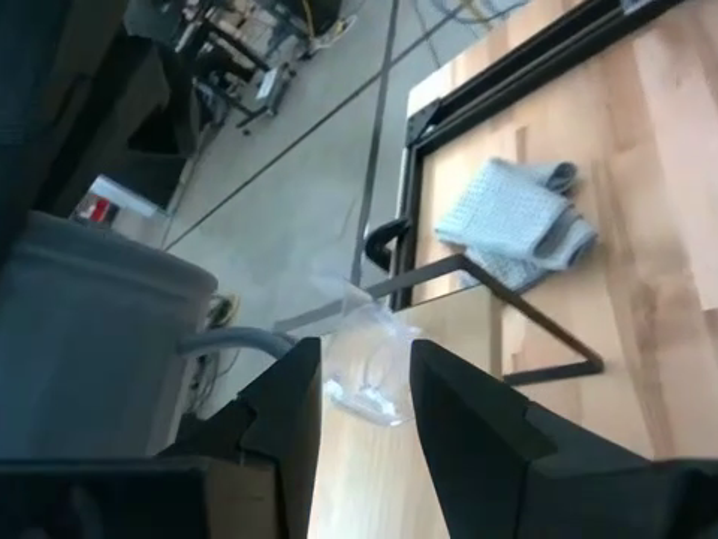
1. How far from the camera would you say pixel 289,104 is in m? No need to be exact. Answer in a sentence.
Pixel 289,104 sits about 4.2 m away.
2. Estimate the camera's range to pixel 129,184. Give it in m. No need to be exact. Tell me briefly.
Looks like 5.3 m.
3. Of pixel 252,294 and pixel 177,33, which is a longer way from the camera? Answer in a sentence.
It would be pixel 177,33.
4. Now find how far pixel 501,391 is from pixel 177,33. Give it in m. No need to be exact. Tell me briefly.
About 5.3 m.
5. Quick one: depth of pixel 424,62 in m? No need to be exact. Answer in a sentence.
Pixel 424,62 sits about 2.7 m away.
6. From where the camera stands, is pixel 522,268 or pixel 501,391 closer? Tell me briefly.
pixel 501,391
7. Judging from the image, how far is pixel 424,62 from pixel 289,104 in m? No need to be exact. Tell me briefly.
Looks like 1.8 m.
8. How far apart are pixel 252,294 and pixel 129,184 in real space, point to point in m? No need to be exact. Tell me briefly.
Best guess: 3.1 m.
